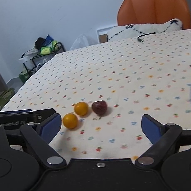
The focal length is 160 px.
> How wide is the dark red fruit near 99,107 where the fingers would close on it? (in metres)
0.024 m
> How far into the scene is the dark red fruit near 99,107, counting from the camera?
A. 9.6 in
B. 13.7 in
A. 9.6 in
